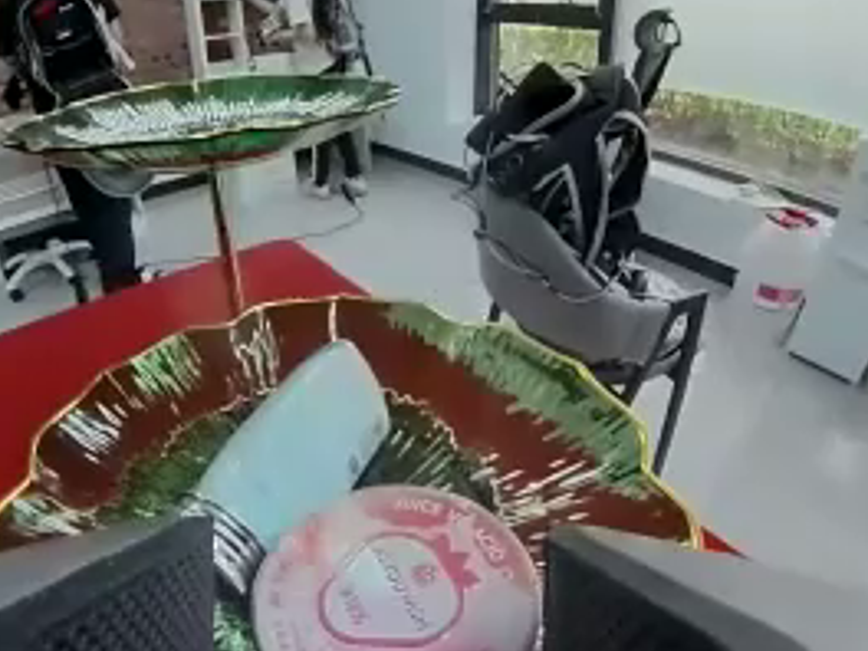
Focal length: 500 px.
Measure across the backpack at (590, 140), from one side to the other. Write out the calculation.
True span ~ 24.8 cm
Opposite edges: (537, 213), (633, 83)
Span in pixels = sqrt((633 - 537)**2 + (213 - 83)**2) = 162 px
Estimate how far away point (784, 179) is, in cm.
196.2
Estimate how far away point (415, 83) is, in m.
3.283
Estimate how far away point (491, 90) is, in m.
3.183
